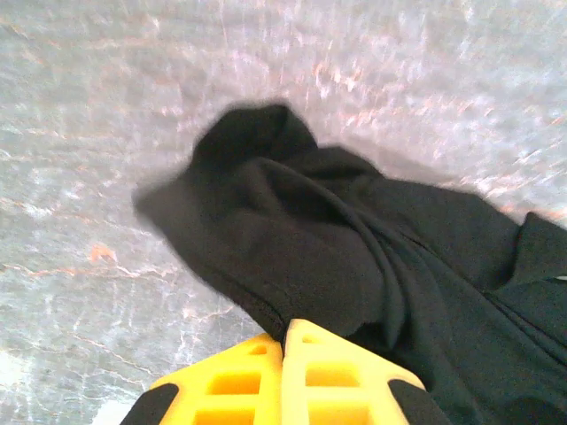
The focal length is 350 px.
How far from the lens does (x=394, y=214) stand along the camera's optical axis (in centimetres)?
24.2

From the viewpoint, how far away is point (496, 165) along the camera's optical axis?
0.303 meters

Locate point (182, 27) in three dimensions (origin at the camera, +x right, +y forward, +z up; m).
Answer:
(-0.083, 0.295, 0.158)

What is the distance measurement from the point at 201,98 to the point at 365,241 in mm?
177

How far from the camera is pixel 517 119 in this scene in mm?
311

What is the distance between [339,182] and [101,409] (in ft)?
0.785

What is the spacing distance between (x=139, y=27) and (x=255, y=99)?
0.116m

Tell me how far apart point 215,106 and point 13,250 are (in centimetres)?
19.0

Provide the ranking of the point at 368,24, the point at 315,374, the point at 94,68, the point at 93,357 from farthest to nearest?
the point at 368,24, the point at 94,68, the point at 93,357, the point at 315,374

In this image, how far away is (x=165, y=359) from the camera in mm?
258

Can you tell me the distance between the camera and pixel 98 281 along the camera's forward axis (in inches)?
10.30

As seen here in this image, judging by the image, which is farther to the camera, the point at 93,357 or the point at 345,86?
the point at 345,86

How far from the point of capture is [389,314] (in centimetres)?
21.1

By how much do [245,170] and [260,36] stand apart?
0.438 feet

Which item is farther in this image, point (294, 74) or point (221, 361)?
point (294, 74)

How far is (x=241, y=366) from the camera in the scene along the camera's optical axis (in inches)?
2.81

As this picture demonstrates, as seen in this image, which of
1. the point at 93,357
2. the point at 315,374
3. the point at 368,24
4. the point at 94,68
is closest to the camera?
the point at 315,374

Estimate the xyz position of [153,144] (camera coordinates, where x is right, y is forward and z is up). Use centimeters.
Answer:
(-10.1, 27.9, 5.5)

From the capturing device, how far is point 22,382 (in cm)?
24.8

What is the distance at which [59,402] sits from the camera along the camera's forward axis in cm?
24.8

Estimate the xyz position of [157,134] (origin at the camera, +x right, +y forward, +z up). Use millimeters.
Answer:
(-99, 281, 64)

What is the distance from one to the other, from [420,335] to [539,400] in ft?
0.286
